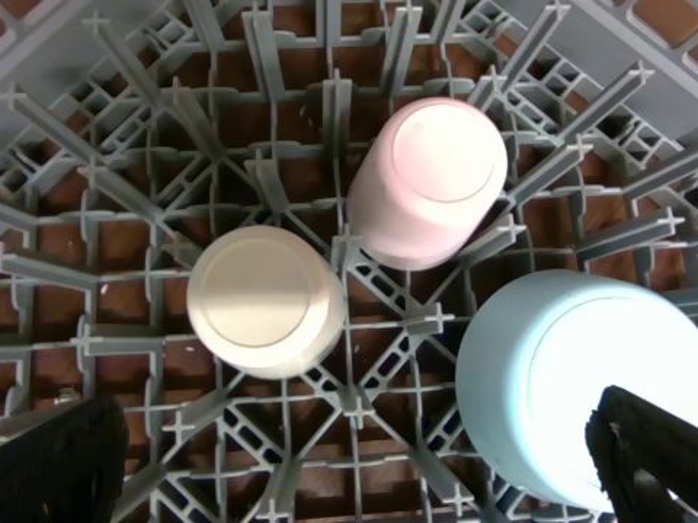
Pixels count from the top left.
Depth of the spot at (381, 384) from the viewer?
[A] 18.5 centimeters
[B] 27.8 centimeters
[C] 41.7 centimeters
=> B
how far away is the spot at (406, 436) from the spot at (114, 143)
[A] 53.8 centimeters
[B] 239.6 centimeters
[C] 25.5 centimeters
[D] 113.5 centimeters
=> C
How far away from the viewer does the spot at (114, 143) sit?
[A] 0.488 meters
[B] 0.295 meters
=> B
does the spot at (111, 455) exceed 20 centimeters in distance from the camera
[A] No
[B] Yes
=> A
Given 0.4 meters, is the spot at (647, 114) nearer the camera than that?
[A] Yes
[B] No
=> A
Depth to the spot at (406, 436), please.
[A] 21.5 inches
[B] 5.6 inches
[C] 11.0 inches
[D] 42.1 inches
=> C
